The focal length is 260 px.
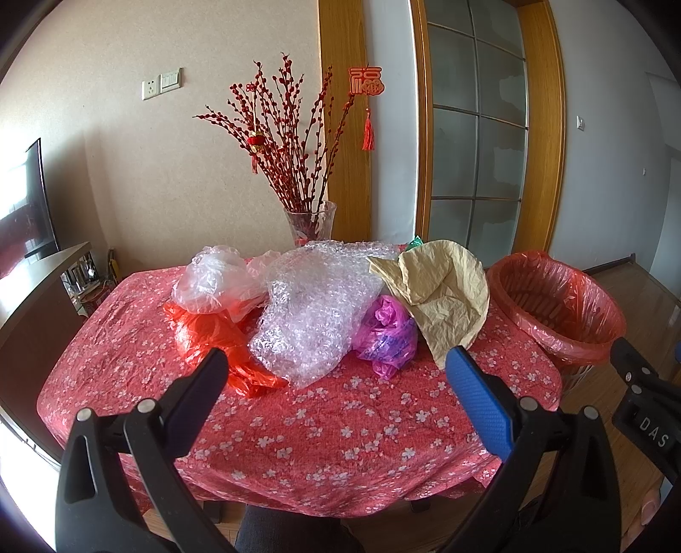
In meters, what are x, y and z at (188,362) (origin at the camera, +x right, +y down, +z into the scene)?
(-0.161, 0.091, 0.239)

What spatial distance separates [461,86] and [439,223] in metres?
0.827

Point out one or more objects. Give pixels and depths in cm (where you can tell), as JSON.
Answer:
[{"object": "scrunched pink-purple bag", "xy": [390, 334], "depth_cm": 23.3}, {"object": "clear glass vase", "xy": [311, 223]}, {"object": "creased tan paper sheet", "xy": [443, 294], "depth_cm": 26.3}, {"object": "crinkly clear plastic bag", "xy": [213, 279]}, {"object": "counter", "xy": [324, 434], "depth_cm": 18.6}, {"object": "orange-red plastic bag", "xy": [213, 336], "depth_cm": 24.1}]

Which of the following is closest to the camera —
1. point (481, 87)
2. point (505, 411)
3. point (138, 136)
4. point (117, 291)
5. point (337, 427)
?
point (505, 411)

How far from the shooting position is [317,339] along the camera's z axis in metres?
0.233

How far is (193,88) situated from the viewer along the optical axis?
2.069 feet

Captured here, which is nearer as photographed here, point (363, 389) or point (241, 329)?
point (363, 389)

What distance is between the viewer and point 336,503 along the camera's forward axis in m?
0.151

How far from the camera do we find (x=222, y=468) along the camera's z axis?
14.9cm

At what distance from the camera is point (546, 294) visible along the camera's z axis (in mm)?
425

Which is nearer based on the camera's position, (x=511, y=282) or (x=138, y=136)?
(x=511, y=282)

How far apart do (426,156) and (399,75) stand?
0.340 meters

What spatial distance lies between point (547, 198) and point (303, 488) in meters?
1.755

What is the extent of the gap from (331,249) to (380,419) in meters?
0.218

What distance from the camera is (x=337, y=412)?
0.206m

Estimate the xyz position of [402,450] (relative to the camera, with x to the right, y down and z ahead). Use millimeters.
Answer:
(50, 136, 169)

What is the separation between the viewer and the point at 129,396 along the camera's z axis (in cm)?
19.7

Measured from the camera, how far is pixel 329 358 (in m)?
0.223
